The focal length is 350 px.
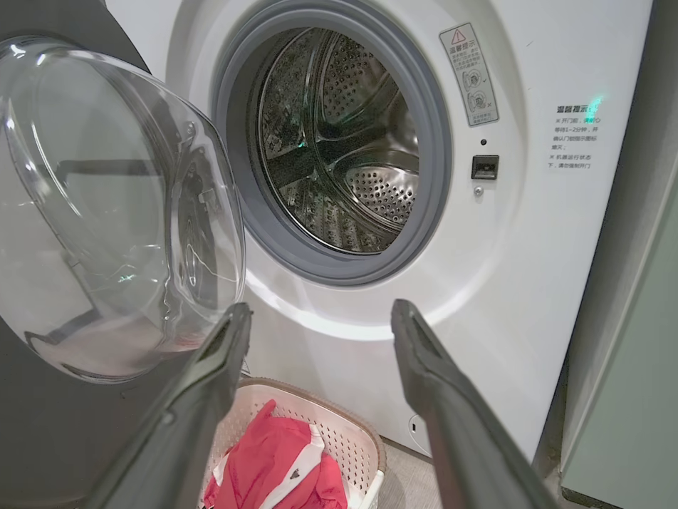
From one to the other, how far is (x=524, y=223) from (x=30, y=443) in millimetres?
409

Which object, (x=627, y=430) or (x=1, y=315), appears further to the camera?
(x=627, y=430)

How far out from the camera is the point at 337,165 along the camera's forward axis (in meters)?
0.796

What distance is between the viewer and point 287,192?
684 millimetres

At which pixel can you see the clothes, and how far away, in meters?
(282, 470), 0.484 meters

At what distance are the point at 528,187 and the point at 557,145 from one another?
0.040 m

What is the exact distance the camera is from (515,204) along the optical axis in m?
0.327

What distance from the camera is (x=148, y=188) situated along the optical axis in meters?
0.282

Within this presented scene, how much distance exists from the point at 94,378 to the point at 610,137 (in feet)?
1.423

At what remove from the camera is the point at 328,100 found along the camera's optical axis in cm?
73.8

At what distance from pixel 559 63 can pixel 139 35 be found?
48.2 centimetres

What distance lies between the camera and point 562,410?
461mm

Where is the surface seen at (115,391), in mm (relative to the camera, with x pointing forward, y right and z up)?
(278, -188, -116)

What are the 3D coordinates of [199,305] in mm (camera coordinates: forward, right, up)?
(317, -130, -48)

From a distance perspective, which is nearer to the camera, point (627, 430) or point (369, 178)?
point (627, 430)

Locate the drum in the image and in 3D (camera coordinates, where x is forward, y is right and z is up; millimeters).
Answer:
(347, 142), at (788, 17, 250)

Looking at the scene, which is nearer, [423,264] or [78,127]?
[78,127]

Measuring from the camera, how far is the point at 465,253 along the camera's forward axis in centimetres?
38.5

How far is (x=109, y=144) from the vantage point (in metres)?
0.255
